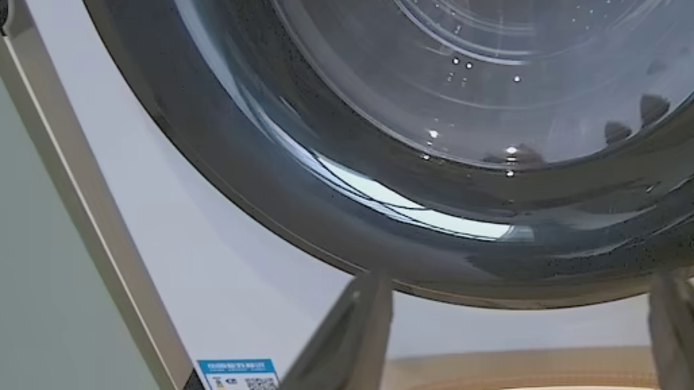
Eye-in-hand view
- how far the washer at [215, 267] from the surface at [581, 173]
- 11.5 inches.
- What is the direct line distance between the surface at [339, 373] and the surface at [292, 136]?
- 14.2 inches.
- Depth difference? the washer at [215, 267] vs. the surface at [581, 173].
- 5.7 inches.
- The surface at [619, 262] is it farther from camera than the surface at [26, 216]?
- No.
